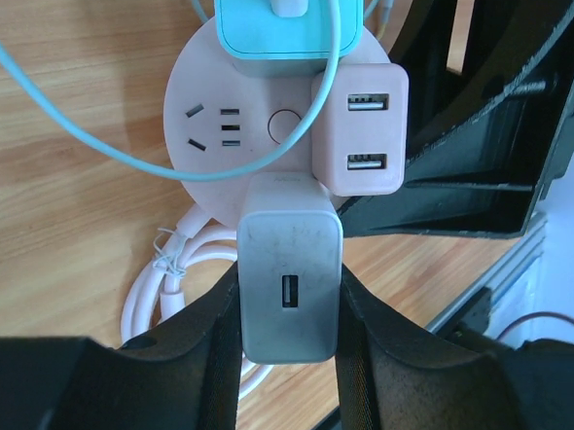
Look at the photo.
<question>Between the surface at <482, 89> and the surface at <58, 146>, what's closest to the camera?</question>
<answer>The surface at <482, 89></answer>
<question>Please tell me the depth of the surface at <524, 60> as seen from the camera. (in inches)</question>
<answer>About 4.6 inches</answer>
<question>Of the surface at <427, 16> and the surface at <267, 173>, which has the smaller depth?</question>
<answer>The surface at <267, 173></answer>
<question>From where this photo was taken, how far away is the surface at <63, 323> (inches)?</question>
<answer>About 6.8 inches</answer>
<question>What's the distance from my viewpoint to the surface at <514, 48> (inches)?</question>
<answer>About 4.8 inches</answer>
<question>How far is it from the surface at <524, 60> over to the surface at <482, 89> (inches)?</question>
<answer>About 0.6 inches</answer>
